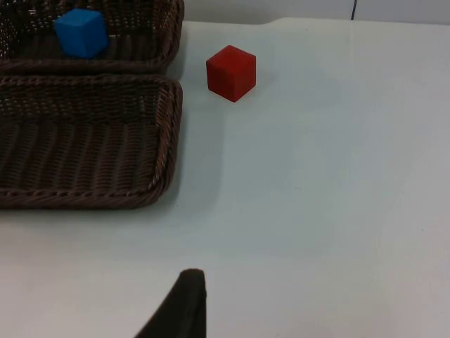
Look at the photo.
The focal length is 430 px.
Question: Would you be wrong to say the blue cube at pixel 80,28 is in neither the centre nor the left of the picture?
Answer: yes

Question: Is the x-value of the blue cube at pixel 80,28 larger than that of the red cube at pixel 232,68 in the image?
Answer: no

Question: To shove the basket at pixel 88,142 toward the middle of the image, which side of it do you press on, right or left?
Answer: left

